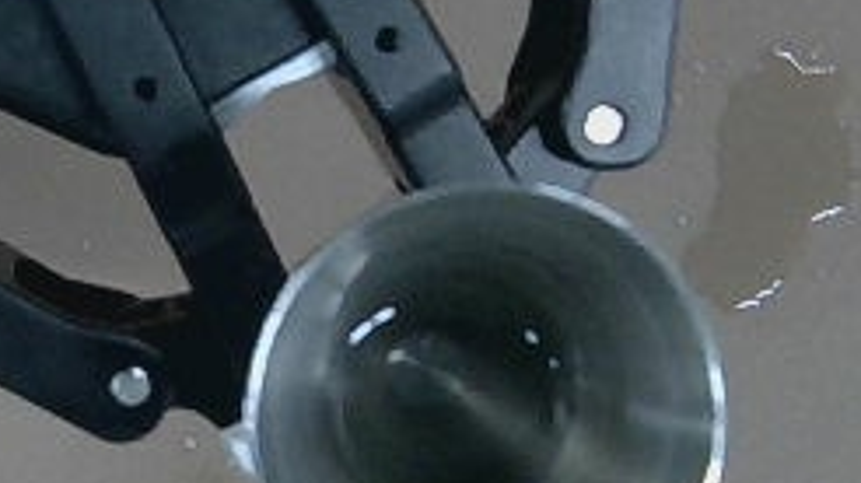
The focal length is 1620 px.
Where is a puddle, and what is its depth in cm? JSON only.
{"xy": [778, 145], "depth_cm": 37.5}
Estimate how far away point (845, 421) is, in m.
0.370
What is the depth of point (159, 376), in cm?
20.7
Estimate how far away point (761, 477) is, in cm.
37.0
